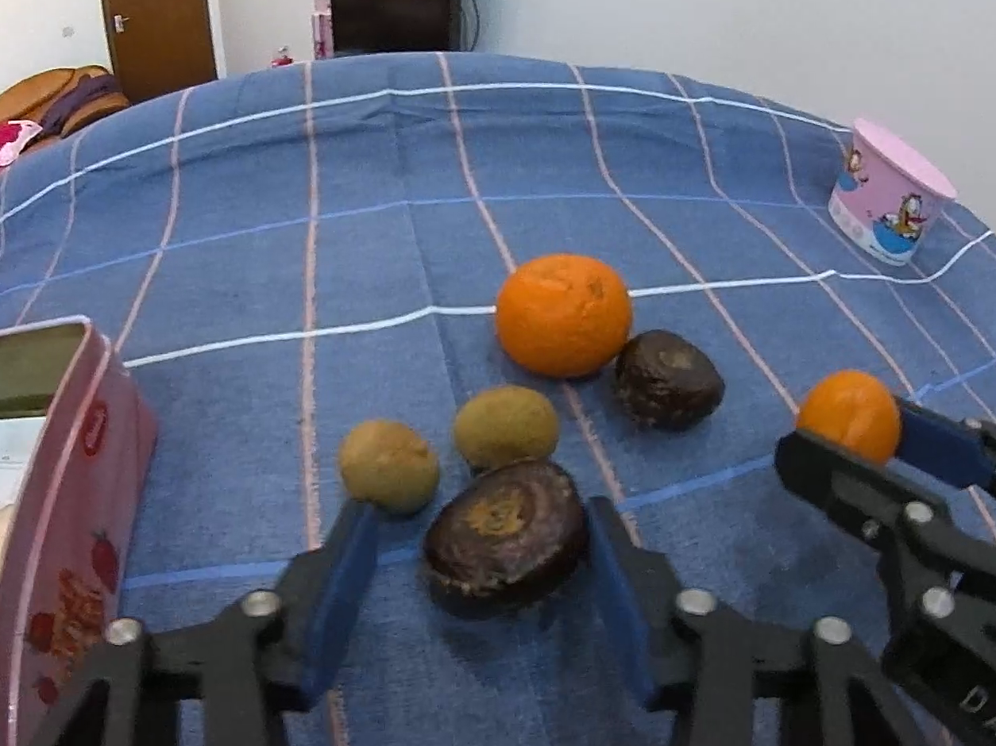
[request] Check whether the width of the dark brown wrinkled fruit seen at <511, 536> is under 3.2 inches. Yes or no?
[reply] Yes.
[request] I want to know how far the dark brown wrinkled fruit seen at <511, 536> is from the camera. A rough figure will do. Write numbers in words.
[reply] Four inches.
